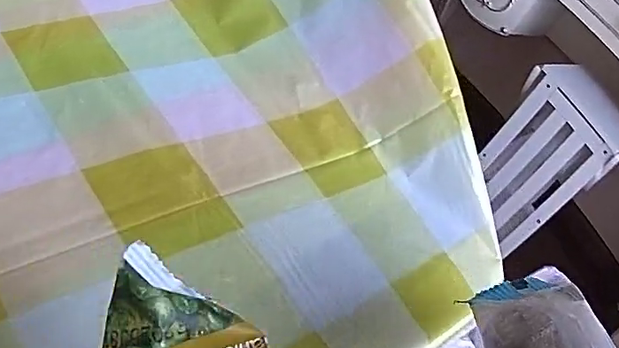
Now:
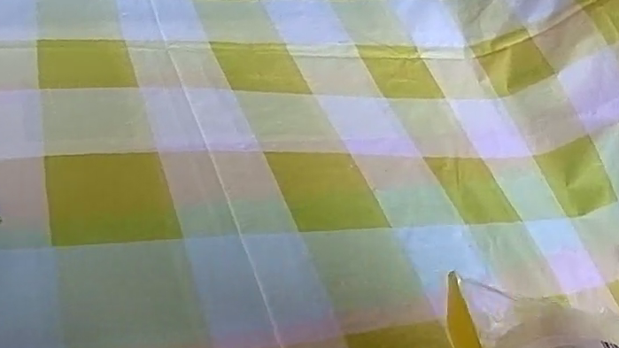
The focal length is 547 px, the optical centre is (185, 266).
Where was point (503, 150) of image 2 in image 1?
[127, 1]
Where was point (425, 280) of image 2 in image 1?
out of view
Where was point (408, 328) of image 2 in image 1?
out of view
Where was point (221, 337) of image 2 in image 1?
out of view
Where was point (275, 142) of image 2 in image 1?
out of view
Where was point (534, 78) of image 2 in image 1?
out of view
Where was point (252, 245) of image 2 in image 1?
out of view
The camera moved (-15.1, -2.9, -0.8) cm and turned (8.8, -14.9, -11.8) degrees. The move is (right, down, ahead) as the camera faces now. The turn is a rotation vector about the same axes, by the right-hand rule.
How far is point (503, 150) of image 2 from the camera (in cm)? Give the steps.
Same point in image 1: (127, 1)
Lens distortion: too large to triangulate
Depth by eye ~ 33.7 cm
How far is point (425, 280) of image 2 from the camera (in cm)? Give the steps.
Same point in image 1: out of view, so can't triangulate
Depth by eye ~ 25.0 cm
